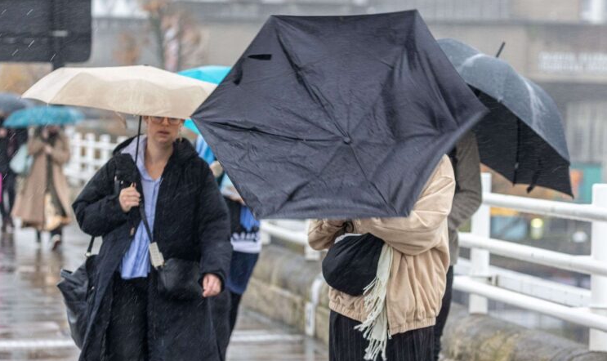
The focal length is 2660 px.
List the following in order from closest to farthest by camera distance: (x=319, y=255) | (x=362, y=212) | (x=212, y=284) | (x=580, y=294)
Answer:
(x=362, y=212) < (x=212, y=284) < (x=580, y=294) < (x=319, y=255)

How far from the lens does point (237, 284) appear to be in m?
14.9

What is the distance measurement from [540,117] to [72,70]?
2.13 m

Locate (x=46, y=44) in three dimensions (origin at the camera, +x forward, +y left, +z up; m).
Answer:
(14.38, 1.39, 0.74)

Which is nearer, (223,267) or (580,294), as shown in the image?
(223,267)

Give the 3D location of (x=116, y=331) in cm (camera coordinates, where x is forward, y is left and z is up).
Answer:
(1162, 82, -66)

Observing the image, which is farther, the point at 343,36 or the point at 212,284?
the point at 212,284

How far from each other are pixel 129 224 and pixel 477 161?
168 cm

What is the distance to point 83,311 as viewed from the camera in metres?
11.9

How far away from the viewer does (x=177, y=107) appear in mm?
11795

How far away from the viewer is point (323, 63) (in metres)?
9.23

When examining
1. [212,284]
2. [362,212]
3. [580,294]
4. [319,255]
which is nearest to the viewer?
[362,212]

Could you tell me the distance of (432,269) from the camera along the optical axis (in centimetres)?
964

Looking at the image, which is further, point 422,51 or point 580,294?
point 580,294

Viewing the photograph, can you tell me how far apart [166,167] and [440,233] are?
8.48ft

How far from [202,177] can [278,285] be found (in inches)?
363

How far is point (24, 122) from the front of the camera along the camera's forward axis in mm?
32993

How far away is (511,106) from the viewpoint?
11712mm

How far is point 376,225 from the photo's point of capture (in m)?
9.16

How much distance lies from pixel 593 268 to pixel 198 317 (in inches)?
85.2

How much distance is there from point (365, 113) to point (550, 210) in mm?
5047

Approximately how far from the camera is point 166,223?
461 inches

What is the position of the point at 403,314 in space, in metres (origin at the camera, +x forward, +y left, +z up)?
(9.47, -0.35, -0.48)
